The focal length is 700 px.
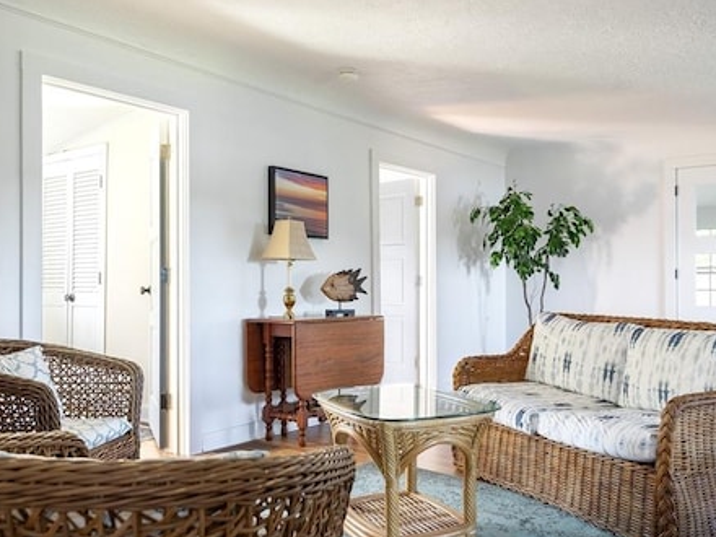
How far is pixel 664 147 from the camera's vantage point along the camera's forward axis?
603 centimetres

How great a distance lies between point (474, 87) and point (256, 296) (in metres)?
1.88

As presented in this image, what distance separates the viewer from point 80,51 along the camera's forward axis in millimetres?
3120

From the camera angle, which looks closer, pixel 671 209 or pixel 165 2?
pixel 165 2

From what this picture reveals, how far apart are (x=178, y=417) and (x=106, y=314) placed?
1.42 m

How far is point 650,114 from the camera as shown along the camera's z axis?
5.14m

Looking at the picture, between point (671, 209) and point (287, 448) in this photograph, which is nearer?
point (287, 448)

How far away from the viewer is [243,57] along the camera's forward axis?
3.71 metres

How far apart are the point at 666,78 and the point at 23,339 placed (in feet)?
12.5

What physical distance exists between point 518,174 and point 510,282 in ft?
3.37

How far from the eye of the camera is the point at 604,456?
2542 millimetres

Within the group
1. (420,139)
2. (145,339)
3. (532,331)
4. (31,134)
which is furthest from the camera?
(420,139)

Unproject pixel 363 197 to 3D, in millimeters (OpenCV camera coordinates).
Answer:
(37, -491, 4847)

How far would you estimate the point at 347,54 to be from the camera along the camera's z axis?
3.71 m

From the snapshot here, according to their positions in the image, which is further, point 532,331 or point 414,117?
point 414,117

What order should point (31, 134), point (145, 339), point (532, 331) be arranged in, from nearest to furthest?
point (31, 134), point (532, 331), point (145, 339)

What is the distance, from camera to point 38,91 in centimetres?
294

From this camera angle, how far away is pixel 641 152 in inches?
242

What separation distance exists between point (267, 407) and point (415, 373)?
76.9 inches

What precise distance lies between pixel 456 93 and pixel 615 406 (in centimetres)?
235

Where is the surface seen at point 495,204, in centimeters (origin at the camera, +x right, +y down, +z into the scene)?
(126, -59, 648)

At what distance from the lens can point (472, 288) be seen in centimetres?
617

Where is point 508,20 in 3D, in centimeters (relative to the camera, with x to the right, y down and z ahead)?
(69, -115, 326)
